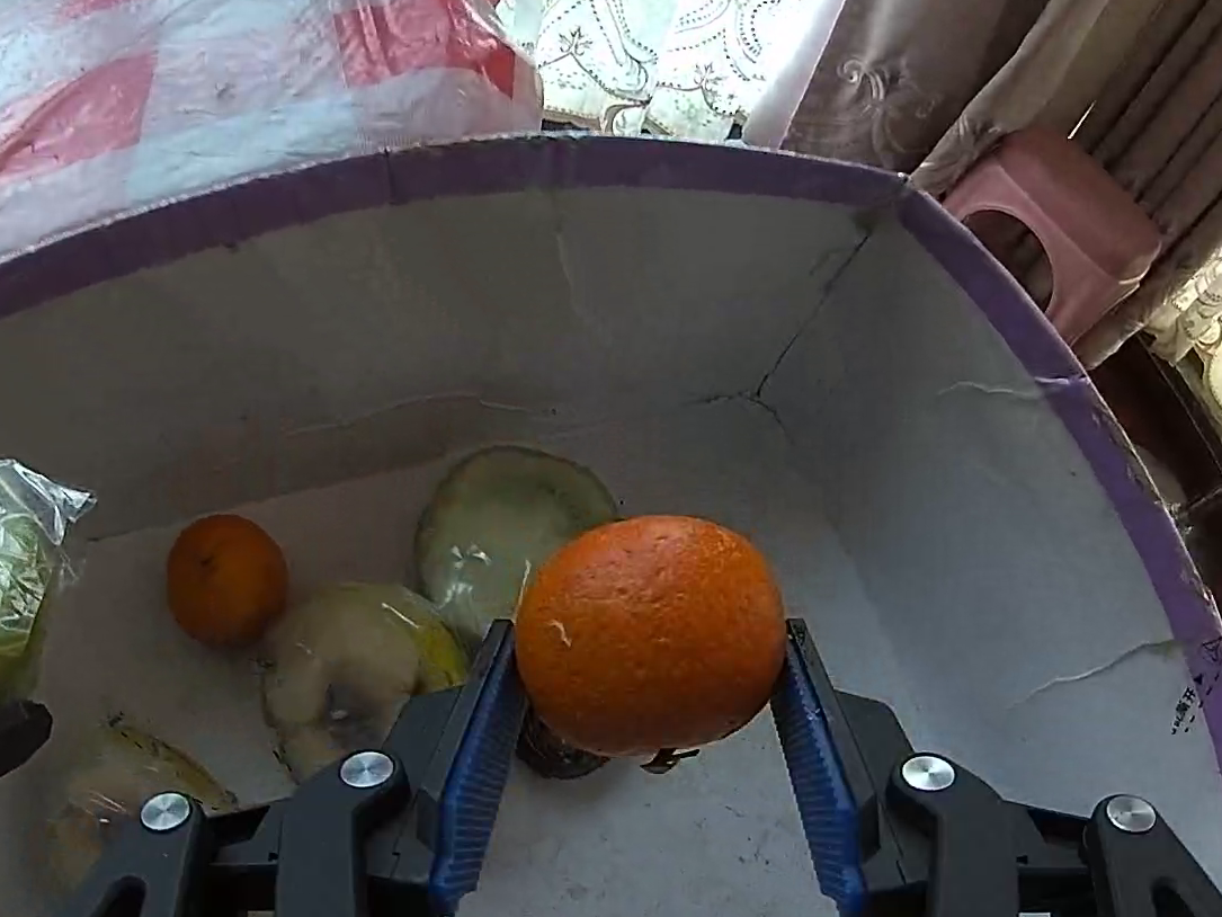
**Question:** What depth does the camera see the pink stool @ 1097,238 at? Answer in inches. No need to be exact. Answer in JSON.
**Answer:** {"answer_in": 30}

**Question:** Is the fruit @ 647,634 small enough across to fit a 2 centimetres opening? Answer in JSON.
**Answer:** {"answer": false}

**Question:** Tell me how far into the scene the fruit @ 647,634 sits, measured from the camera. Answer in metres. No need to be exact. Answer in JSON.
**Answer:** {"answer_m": 0.09}

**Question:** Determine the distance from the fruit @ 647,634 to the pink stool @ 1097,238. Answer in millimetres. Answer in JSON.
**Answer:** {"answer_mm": 956}

